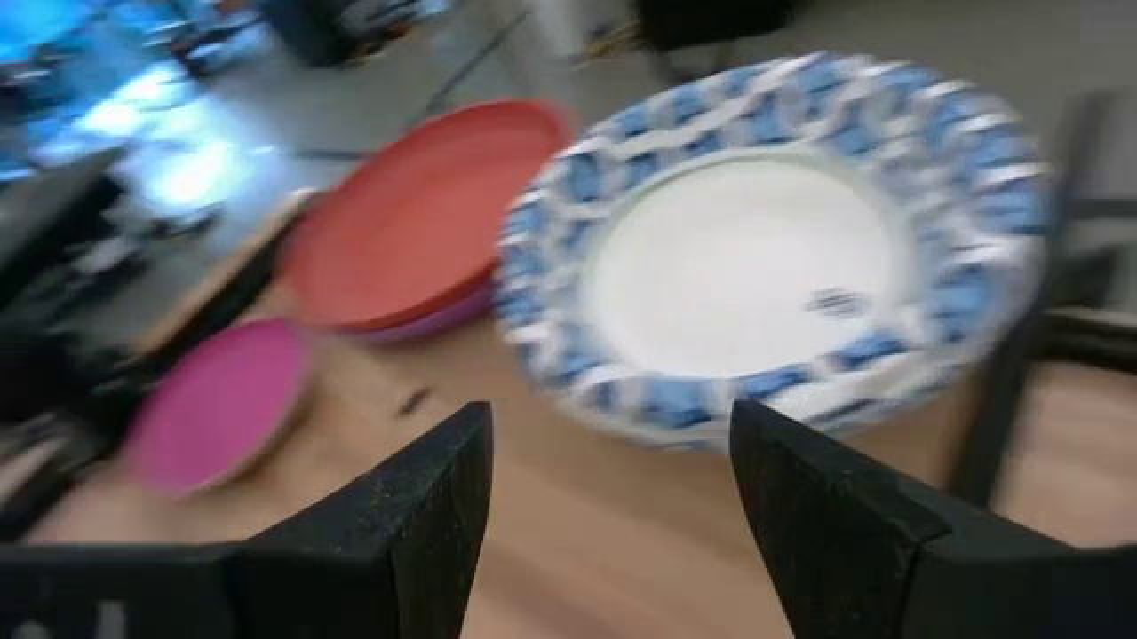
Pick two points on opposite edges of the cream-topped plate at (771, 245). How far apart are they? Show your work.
Actual size: about 18.2 cm
Edges: (496, 294), (1043, 207)
Apparent size = sqrt((1043 - 496)^2 + (294 - 207)^2) = 554 px
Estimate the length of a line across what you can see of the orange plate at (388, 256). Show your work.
Actual size: about 19.7 cm
Edges: (303, 319), (558, 115)
Apparent size = sqrt((558 - 303)^2 + (319 - 115)^2) = 327 px
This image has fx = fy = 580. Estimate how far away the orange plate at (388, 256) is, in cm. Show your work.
Depth = focal length * actual size / apparent size = 580 * 19.7 / 327 = 34.9 cm
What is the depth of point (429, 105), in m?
3.259
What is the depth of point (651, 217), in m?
0.258
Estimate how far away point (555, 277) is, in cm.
23.8
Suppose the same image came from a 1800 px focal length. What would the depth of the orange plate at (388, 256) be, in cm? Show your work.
Depth = focal length * actual size / apparent size = 1800 * 19.7 / 327 = 108.4 cm
